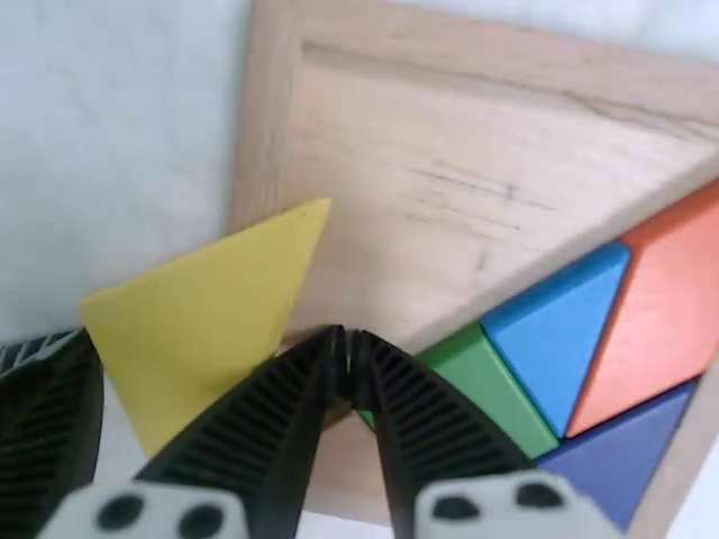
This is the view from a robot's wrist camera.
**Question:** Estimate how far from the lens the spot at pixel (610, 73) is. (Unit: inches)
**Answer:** 4 in

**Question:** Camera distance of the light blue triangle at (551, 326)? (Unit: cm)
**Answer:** 11 cm

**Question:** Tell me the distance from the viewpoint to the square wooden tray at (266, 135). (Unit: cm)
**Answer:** 10 cm

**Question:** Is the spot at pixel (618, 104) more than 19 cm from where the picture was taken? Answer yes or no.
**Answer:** No

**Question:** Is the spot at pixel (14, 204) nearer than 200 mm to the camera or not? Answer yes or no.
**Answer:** Yes

